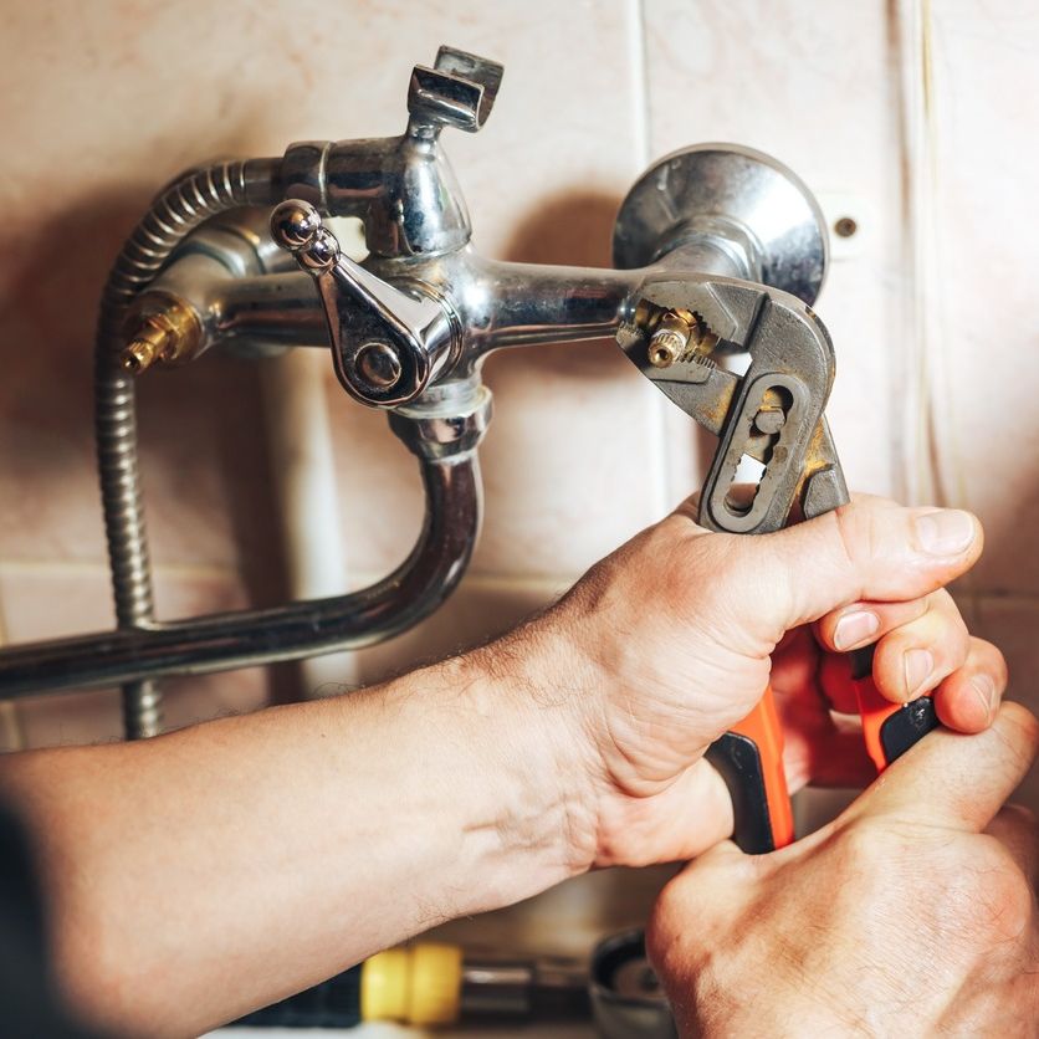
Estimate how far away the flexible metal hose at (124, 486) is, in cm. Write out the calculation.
Edges: (248, 162), (127, 738)
True size ≈ 25.4 cm
Size in pixels = √((248 − 127)² + (738 − 162)²) = 589 px
Focal length ≈ 1260 px
Distance from the camera = focal length × true size ÷ size in pixels = 1260 × 25.4 ÷ 589 = 54.3 cm
